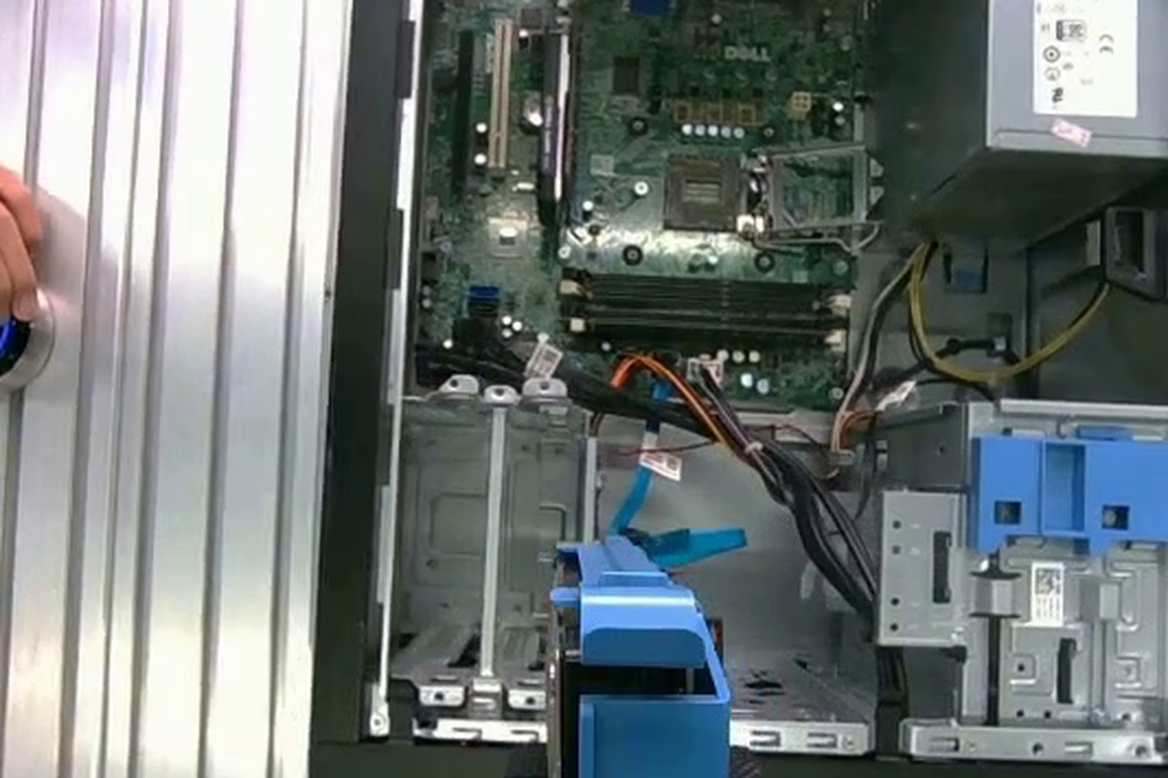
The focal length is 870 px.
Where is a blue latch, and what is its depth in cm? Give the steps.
Location: (1103, 489)
Endpoints: (1078, 432), (1078, 548)
Span in pixels = 548 - 432 = 116 px
Actual span ~ 4.6 cm
Depth = focal length * actual span / span in pixels = 870 * 4.6 / 116 = 34.5 cm
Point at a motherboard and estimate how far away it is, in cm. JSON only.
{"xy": [649, 178], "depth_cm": 49.3}
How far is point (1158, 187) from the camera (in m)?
0.371
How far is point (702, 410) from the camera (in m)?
0.432
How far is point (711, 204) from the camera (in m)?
0.491
